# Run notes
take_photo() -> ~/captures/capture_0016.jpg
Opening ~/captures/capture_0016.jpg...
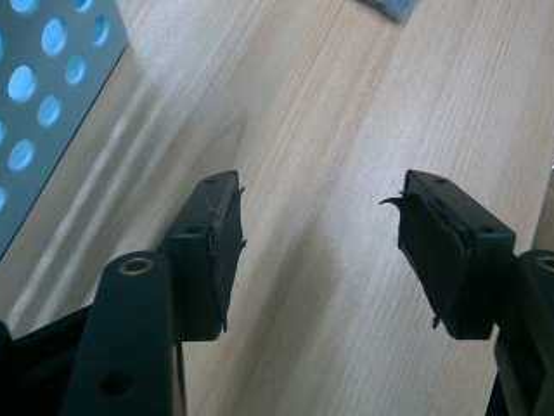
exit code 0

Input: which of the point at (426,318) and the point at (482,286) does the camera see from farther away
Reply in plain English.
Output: For the point at (426,318) versus the point at (482,286), the deeper object is the point at (426,318).
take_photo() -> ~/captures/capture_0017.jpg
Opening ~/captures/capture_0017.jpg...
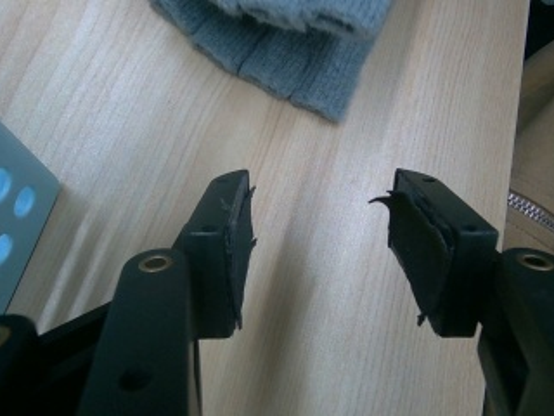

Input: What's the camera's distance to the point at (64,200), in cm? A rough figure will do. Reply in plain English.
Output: The distance from the camera to the point at (64,200) is 14cm.
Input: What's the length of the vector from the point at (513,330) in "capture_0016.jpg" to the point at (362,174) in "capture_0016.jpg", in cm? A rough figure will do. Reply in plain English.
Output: Measured point to point, the point at (513,330) in "capture_0016.jpg" and the point at (362,174) in "capture_0016.jpg" are 8cm apart.
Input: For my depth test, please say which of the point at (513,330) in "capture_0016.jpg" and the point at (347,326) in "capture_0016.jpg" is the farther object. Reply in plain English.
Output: Of the point at (513,330) in "capture_0016.jpg" and the point at (347,326) in "capture_0016.jpg", the more remote from the camera is the point at (347,326) in "capture_0016.jpg".
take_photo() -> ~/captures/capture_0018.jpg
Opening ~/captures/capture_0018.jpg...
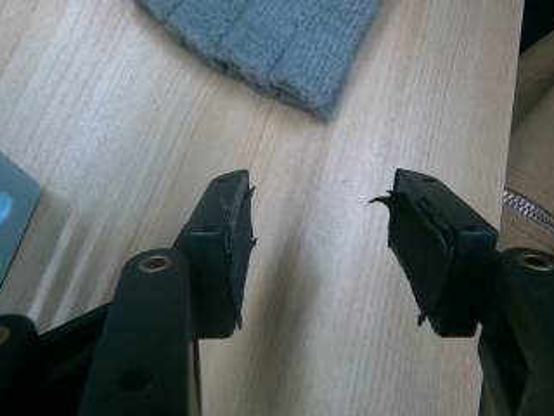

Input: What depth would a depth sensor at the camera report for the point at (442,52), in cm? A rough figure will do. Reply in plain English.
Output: The depth of the point at (442,52) is 18cm.
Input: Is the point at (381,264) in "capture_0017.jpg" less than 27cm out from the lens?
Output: Yes
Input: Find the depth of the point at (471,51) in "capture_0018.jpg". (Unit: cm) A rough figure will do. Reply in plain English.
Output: The depth of the point at (471,51) in "capture_0018.jpg" is 18cm.
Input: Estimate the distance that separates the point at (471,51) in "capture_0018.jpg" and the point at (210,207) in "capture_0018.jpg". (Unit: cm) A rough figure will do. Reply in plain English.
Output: As the crow flies, the point at (471,51) in "capture_0018.jpg" to the point at (210,207) in "capture_0018.jpg" is 16cm.
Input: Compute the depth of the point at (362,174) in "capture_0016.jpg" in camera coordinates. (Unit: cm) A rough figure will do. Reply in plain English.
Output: The image puts the point at (362,174) in "capture_0016.jpg" at a depth of 14cm.
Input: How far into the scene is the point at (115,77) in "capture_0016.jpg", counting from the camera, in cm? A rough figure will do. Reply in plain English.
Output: The depth of the point at (115,77) in "capture_0016.jpg" is 14cm.
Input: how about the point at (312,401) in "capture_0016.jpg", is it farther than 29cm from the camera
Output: No
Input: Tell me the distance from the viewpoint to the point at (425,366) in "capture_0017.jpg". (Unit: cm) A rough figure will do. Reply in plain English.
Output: The estimated depth of the point at (425,366) in "capture_0017.jpg" from the camera is 14cm.
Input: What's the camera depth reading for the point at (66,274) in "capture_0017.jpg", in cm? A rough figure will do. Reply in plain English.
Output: In camera coordinates, the point at (66,274) in "capture_0017.jpg" has a depth of 13cm.
